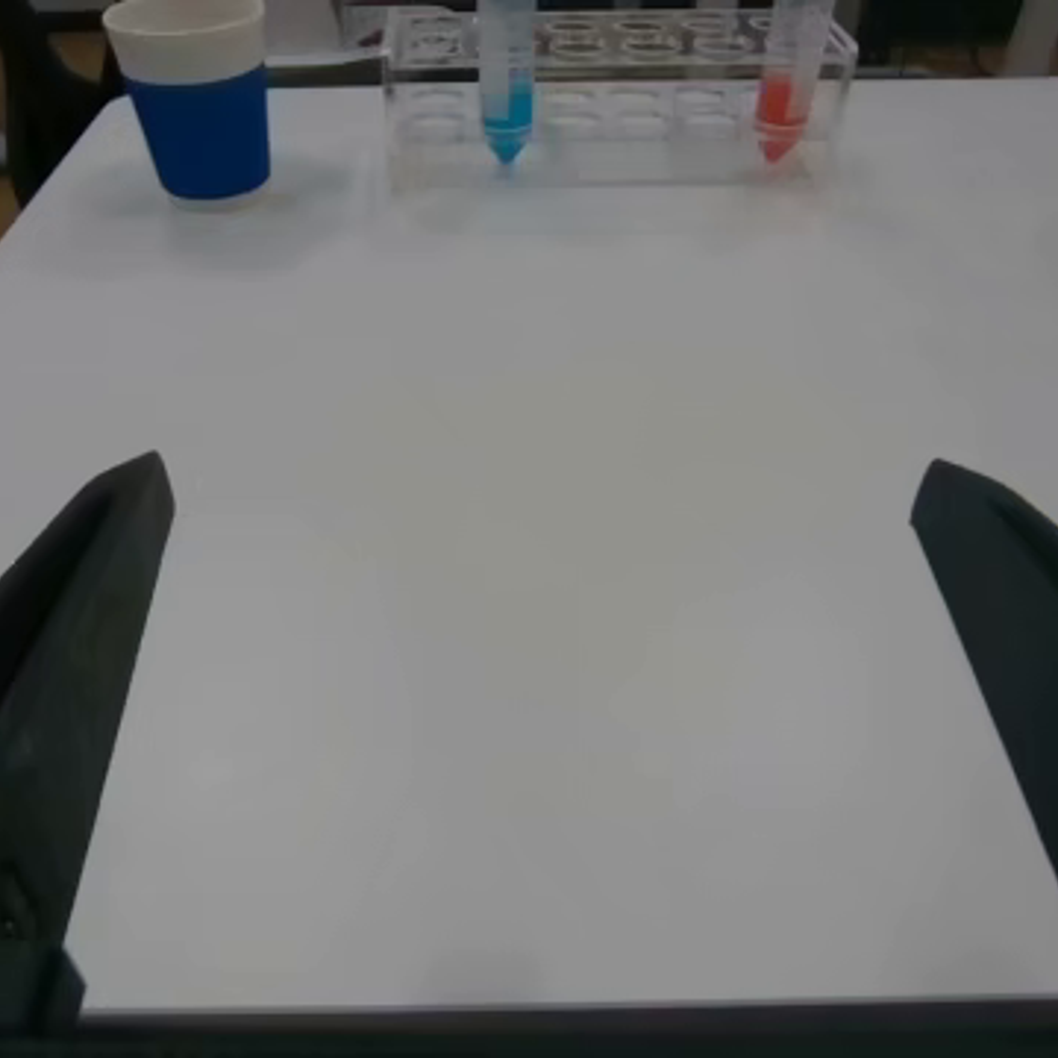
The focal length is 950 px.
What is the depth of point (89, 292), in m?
0.44
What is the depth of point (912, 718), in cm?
26.6
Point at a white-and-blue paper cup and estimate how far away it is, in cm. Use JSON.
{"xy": [186, 42], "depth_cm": 43.6}
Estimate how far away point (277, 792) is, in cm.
25.2
